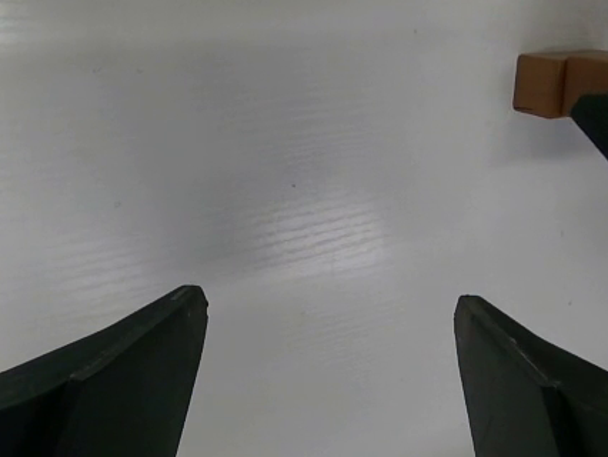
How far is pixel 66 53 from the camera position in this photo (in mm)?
214

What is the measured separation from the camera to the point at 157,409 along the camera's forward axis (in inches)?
4.60

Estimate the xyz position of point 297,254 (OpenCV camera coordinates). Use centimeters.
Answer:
(-0.3, 1.3, 28.3)

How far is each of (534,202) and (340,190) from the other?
137 millimetres

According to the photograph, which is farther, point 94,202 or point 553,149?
point 553,149

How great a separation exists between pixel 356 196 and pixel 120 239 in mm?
113

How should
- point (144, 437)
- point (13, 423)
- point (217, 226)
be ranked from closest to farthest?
1. point (13, 423)
2. point (144, 437)
3. point (217, 226)

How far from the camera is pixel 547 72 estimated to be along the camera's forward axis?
0.911 ft

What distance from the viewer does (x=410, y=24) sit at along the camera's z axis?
26.3cm

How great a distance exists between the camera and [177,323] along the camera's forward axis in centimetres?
13.0

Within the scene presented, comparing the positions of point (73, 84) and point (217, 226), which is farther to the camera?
point (217, 226)

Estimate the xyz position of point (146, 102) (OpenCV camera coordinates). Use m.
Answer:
(-0.062, -0.050, 0.230)

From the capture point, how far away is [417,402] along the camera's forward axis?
358 mm

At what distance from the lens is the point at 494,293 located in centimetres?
35.0

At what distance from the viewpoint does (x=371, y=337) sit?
12.68 inches

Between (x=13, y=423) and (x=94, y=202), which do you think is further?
(x=94, y=202)

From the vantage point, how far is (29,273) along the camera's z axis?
23.6cm

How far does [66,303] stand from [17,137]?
0.072 meters

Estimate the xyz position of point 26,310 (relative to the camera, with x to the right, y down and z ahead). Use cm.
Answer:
(-11.5, 3.4, 24.0)

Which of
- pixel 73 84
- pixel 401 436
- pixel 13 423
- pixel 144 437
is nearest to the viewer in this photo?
pixel 13 423

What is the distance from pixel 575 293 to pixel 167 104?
12.10 inches

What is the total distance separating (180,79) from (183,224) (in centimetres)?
6.3

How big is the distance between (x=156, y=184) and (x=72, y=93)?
0.156 ft
